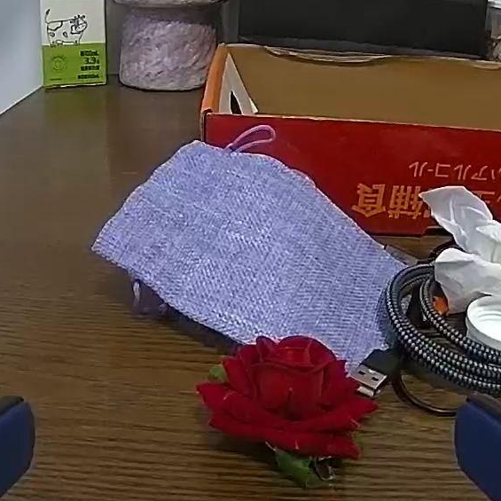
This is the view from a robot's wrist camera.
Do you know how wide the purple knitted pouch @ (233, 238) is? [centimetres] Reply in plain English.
Side to side, the width of the purple knitted pouch @ (233, 238) is about 13.2 cm.
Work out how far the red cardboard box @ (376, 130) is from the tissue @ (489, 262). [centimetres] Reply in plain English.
The actual distance between the red cardboard box @ (376, 130) and the tissue @ (489, 262) is close to 10.6 cm.
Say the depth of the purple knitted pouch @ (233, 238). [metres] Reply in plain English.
The depth of the purple knitted pouch @ (233, 238) is 0.307 m.
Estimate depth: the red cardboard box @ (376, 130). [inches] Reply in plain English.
The red cardboard box @ (376, 130) has a depth from the camera of 14.2 in.
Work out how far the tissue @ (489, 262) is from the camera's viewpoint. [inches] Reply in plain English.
The z-distance from the camera to the tissue @ (489, 262) is 11.5 in.
